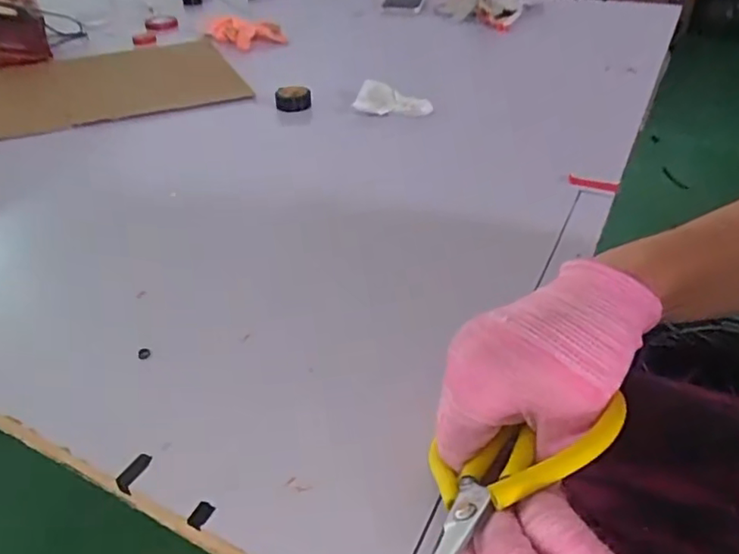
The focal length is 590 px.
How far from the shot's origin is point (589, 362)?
275mm

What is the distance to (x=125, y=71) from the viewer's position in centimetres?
100.9

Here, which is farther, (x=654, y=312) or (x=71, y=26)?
(x=71, y=26)

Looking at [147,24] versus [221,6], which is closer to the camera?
[147,24]

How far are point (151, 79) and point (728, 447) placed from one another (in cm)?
100.6

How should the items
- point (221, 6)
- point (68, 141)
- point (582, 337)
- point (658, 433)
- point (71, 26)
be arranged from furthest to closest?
point (221, 6)
point (71, 26)
point (68, 141)
point (658, 433)
point (582, 337)

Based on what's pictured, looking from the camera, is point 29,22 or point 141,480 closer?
point 141,480

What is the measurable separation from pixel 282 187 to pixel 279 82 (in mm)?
395

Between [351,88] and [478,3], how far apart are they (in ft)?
0.95

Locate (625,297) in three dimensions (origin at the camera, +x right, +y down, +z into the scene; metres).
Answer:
(0.118, 0.009, 0.281)

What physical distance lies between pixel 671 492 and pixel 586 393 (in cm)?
20.7

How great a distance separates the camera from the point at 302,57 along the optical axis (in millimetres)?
1066

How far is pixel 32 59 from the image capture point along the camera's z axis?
3.085 ft

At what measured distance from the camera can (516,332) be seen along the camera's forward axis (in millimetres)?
282

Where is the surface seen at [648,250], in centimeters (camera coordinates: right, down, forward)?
(14.0, -1.4, 30.5)

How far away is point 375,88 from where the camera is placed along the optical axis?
0.77 metres

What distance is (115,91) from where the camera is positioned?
1044mm

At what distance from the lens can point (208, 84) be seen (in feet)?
3.50

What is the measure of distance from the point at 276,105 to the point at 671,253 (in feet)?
1.76

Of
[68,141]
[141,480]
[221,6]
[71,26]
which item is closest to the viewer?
[141,480]

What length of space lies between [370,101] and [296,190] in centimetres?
15.2

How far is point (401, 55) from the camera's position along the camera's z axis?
1.18 meters

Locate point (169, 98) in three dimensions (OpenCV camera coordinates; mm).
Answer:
(-379, -339, 1086)
